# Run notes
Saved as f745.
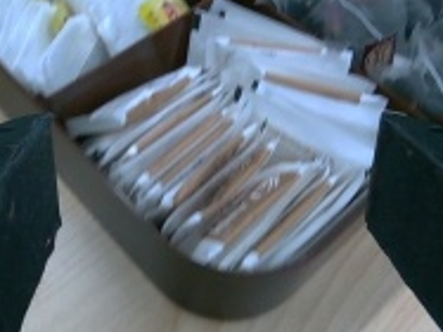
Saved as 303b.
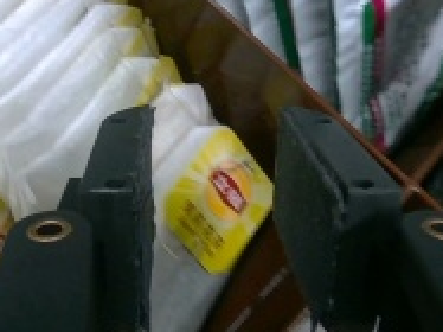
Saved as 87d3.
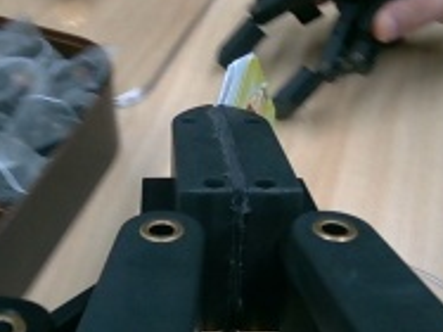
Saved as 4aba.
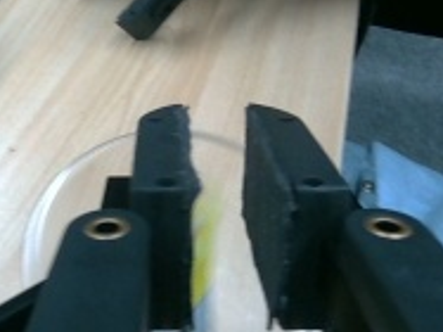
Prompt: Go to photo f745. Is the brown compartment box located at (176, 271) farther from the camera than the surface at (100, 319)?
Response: No.

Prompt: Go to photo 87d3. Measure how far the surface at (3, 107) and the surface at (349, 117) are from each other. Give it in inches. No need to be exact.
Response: The straight-line distance between the surface at (3, 107) and the surface at (349, 117) is 9 inches.

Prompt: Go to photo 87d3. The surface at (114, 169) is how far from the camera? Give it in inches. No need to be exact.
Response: The depth of the surface at (114, 169) is 13 inches.

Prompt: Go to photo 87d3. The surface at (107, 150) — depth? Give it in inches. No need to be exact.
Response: The estimated depth of the surface at (107, 150) from the camera is 12 inches.

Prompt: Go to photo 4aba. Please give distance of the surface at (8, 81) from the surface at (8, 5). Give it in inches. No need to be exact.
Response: Going straight from the surface at (8, 81) to the surface at (8, 5) covers 3 inches.

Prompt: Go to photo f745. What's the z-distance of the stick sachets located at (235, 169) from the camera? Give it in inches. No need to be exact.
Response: The camera depth at the stick sachets located at (235, 169) is 8 inches.

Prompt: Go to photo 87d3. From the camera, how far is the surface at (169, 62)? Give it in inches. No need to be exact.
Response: The surface at (169, 62) is at a depth of 16 inches.

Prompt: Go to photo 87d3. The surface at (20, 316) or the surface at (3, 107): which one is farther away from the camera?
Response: When the surface at (20, 316) and the surface at (3, 107) are compared by camera distance, the farther is the surface at (3, 107).

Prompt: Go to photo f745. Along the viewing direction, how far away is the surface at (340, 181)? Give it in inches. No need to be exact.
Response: Measured from the camera, the surface at (340, 181) is 8 inches away.

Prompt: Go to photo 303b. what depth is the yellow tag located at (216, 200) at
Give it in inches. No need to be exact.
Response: Looking through the camera, the yellow tag located at (216, 200) is about 5 inches away.

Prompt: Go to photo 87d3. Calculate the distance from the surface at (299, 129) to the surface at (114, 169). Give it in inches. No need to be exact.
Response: Straight-line distance, the surface at (299, 129) to the surface at (114, 169): 5 inches.

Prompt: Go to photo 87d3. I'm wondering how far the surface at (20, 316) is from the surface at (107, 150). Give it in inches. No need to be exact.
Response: The direct distance between the surface at (107, 150) and the surface at (20, 316) works out to 10 inches.

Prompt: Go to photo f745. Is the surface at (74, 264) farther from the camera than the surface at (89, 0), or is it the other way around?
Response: Depth comparison of the surface at (74, 264) and the surface at (89, 0): the farther is the surface at (89, 0).

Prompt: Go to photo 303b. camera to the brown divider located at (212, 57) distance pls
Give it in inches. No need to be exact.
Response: Relative to the camera, the brown divider located at (212, 57) sits at a depth of 5 inches.

